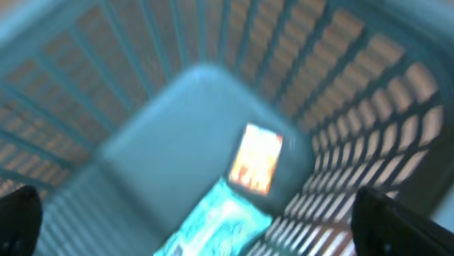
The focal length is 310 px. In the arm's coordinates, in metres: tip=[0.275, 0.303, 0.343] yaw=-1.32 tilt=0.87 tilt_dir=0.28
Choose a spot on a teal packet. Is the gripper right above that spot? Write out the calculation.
Teal packet: at (225, 222)
Going straight down, the gripper lands at: (199, 222)
Error right in the picture ≈ 0.031 m
Error up in the picture ≈ 0.000 m
Picture right, in the arm's axes = (cos(yaw), sin(yaw)) = (cos(-1.32), sin(-1.32)) = (0.248, -0.969)
Picture up, in the arm's axes = (-sin(yaw), cos(yaw)) = (0.969, 0.248)
Move = error right * picture right + error up * picture up = 0.031 * (0.248, -0.969) + 0.000 * (0.969, 0.248) = (0.008, -0.030) m
Target = tip + move = (0.275, 0.303) + (0.008, -0.030) = (0.283, 0.273) m
Length of the move = sqrt(0.008^2 + (-0.030)^2) = 0.031 m
Lined up (within 0.02 m)? 0.031 >= 0.02, so no
